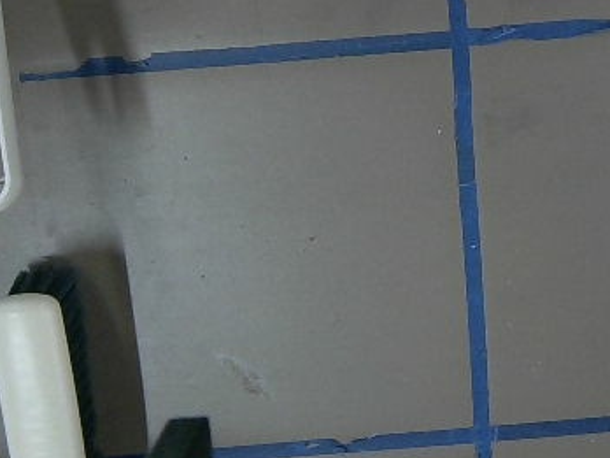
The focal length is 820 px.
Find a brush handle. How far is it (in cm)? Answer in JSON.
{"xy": [25, 322], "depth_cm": 42.3}
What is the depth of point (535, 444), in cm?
49.5
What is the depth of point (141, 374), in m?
0.486
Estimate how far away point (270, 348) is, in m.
0.485
